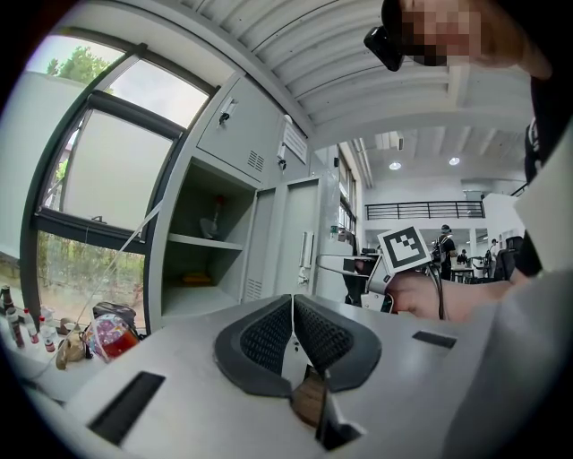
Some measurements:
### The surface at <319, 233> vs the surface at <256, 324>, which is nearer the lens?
surface at <256, 324>

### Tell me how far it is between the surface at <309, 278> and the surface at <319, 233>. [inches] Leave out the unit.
4.3

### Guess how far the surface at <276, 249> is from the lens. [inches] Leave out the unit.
14.6

